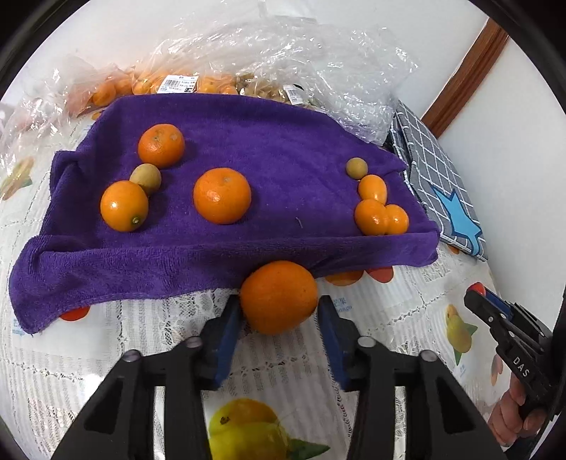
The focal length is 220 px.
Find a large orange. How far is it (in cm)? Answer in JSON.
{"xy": [279, 297], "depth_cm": 10.0}
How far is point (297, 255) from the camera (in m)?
0.12
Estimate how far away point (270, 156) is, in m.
0.21
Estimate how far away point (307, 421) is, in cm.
9.9
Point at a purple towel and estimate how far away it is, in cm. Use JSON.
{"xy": [247, 148], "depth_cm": 20.6}
